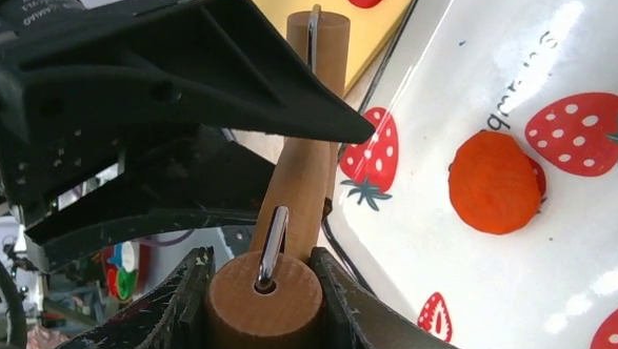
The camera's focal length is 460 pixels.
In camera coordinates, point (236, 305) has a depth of 92 mm.
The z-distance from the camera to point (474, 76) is 321 mm.
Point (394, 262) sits 380 mm from the camera.
